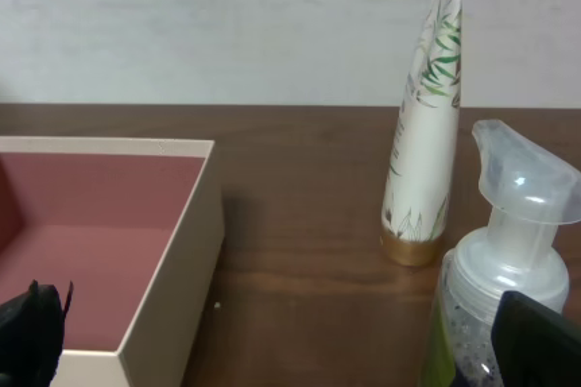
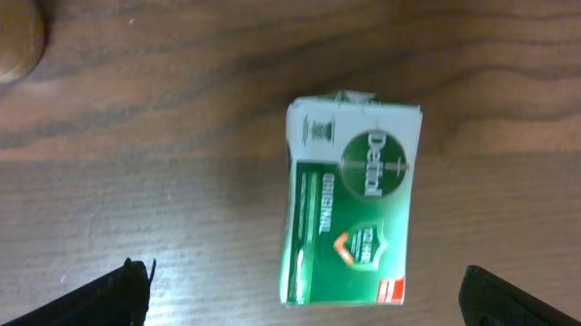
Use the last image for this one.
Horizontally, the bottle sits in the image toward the left.
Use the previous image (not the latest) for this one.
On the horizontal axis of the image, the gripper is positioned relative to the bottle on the left.
